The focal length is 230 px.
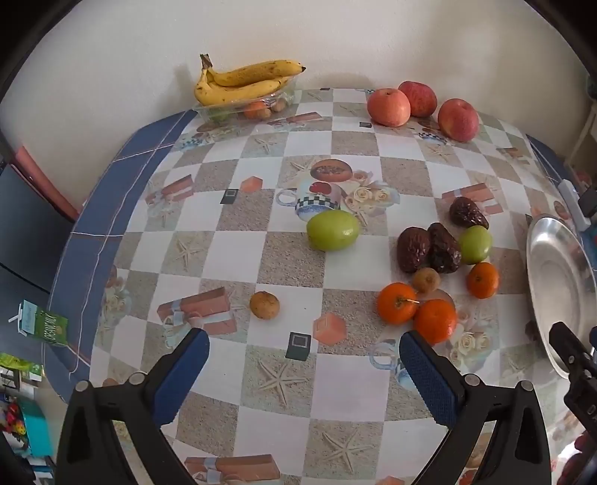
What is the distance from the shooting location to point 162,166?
0.340 meters

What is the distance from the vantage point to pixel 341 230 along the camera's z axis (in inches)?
8.16

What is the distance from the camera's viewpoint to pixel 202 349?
98mm

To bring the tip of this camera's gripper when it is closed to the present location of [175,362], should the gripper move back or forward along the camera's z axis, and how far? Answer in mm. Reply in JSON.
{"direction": "back", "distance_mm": 55}

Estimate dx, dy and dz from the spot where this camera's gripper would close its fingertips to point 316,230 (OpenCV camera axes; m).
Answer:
(0.014, -0.064, 0.078)

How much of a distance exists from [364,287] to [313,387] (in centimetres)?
10.5

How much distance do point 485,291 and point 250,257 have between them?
0.248 m

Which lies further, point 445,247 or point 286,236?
point 286,236

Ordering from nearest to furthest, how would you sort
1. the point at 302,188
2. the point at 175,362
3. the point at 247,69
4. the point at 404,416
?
the point at 175,362 < the point at 404,416 < the point at 302,188 < the point at 247,69

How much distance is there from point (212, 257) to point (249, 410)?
0.554 ft

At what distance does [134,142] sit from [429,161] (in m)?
0.688

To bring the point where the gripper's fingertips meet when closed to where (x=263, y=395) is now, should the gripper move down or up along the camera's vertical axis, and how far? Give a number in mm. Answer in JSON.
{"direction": "down", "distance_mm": 87}

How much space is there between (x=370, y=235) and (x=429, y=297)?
91 mm

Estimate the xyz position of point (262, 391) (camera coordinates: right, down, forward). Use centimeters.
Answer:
(-3.6, 11.8, 18.4)

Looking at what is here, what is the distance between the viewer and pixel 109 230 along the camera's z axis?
30.0 centimetres

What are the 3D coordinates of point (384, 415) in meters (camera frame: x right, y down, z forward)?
(0.073, 0.136, 0.161)

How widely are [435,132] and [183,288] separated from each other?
1.497 ft

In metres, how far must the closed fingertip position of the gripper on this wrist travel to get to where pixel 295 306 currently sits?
0.084

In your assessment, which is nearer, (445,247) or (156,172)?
(445,247)

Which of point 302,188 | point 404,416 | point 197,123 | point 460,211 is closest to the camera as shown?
point 404,416

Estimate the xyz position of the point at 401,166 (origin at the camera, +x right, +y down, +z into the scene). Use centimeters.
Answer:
(13.3, -12.9, 26.8)

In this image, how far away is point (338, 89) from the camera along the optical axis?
38.3 centimetres

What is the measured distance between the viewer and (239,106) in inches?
12.63

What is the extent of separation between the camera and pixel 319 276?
0.735ft

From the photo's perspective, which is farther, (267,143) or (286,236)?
(267,143)

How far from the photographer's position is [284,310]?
0.214 metres

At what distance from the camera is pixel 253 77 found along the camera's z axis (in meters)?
0.306
